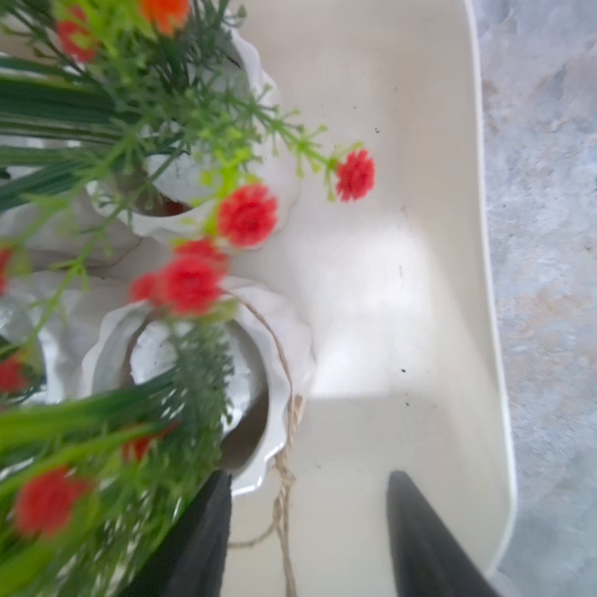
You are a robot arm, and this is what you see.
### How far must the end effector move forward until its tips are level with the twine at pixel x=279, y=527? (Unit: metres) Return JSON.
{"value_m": 0.050}

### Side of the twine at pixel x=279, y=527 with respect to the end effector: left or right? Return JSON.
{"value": "left"}

